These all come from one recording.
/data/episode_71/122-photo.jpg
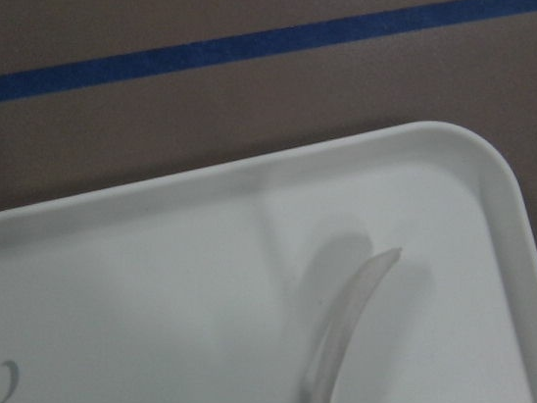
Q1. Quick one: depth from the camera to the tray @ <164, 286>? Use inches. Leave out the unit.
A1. 6.5

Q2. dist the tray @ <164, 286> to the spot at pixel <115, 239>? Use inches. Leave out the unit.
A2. 1.0

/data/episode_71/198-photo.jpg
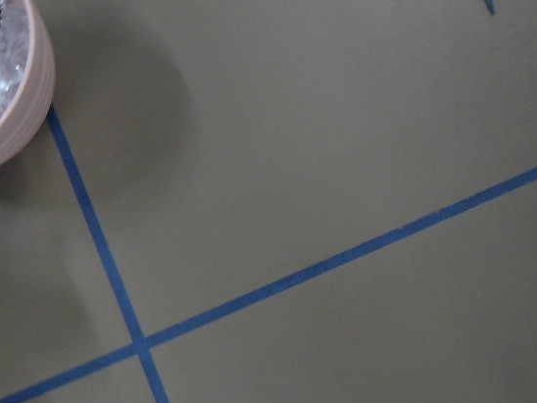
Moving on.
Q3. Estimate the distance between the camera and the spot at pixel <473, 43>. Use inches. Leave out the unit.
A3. 15.9

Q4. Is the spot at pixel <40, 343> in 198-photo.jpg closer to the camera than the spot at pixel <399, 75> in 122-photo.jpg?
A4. no

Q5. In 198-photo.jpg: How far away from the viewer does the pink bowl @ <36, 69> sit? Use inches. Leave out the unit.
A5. 13.3

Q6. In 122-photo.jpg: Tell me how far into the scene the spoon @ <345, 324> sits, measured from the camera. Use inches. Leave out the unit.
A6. 6.6

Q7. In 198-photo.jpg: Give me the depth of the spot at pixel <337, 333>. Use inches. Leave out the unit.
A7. 14.5

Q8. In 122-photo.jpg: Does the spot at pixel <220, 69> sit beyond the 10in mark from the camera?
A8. no

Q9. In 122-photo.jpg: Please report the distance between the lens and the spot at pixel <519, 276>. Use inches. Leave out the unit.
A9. 6.7

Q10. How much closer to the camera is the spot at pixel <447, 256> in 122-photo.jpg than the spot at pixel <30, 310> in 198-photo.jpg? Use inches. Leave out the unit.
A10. 8.2

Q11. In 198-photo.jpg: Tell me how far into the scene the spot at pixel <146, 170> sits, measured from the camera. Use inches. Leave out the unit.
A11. 15.6

